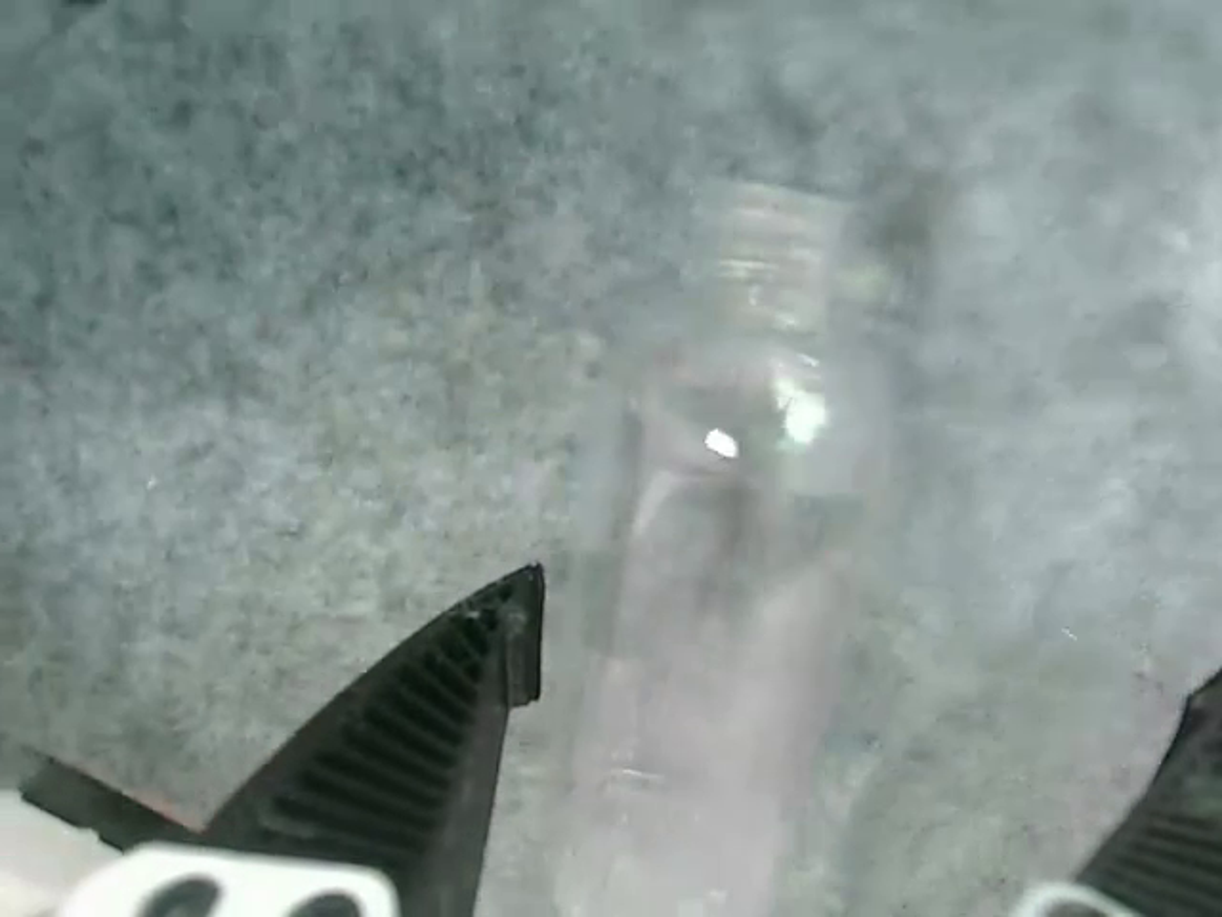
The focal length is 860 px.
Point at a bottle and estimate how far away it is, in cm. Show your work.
Pixel: (739, 457)
Opposite edges: (587, 533), (852, 593)
Apparent span = sqrt((852 - 587)^2 + (593 - 533)^2) = 272 px
True span ≈ 4.9 cm
Depth = focal length * true span / apparent span = 860 * 4.9 / 272 = 15.5 cm
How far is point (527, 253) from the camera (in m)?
0.129
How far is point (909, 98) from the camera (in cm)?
12.4
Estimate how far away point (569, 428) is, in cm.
13.9
